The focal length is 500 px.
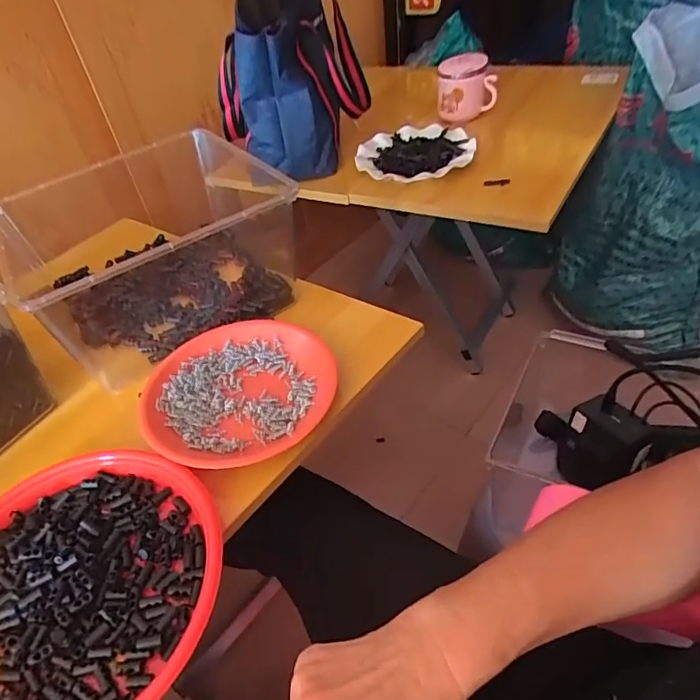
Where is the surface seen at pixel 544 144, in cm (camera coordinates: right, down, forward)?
(41.1, -43.2, 115.3)

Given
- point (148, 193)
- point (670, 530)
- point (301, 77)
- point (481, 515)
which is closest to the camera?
point (670, 530)

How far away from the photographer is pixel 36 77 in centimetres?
75.4

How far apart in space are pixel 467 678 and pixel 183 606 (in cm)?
20.2

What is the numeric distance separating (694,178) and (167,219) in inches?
34.71

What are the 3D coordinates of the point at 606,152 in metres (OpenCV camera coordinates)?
(0.414, -0.318, 0.889)

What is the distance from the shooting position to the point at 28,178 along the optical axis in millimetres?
824

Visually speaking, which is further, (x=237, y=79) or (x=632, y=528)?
(x=237, y=79)

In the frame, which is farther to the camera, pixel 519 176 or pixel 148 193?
pixel 519 176

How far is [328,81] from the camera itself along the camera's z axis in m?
0.845

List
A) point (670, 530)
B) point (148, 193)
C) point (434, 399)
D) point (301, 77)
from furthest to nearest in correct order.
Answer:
point (434, 399) → point (148, 193) → point (301, 77) → point (670, 530)

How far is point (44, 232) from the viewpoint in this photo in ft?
2.753

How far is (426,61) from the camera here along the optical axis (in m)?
1.232

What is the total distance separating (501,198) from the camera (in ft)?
3.808

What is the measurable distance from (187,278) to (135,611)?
0.430 metres

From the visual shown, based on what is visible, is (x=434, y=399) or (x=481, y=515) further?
(x=434, y=399)

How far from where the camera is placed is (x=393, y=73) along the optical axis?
1.173 meters

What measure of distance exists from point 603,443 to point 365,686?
1.358 feet

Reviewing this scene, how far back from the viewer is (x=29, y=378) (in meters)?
0.479

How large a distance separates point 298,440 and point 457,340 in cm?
75.7

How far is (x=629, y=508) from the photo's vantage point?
1.028 ft

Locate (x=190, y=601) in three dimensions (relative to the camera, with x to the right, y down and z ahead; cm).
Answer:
(-11.9, 18.8, 35.0)

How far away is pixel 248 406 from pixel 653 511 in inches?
13.33
